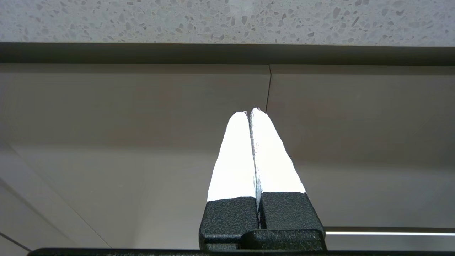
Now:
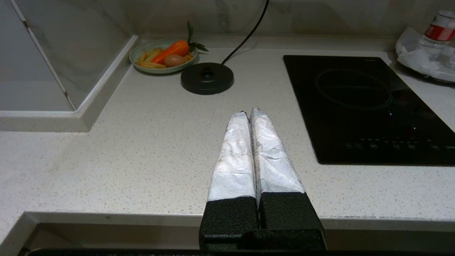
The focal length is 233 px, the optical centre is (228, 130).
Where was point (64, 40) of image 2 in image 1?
out of view
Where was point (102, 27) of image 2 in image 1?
out of view
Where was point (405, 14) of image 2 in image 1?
out of view
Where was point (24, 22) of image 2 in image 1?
out of view
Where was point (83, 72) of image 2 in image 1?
out of view
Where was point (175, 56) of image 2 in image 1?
out of view
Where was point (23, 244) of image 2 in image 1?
out of view
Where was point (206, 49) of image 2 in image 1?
out of view
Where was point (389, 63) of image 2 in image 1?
out of view
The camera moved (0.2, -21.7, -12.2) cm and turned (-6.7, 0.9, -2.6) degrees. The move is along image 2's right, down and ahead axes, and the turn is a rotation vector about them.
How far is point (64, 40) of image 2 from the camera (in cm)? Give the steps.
Same point in image 1: out of view, so can't triangulate
Depth by eye ~ 42.6 cm
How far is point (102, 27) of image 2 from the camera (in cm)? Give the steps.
Same point in image 1: out of view, so can't triangulate
Depth by eye ~ 55.6 cm
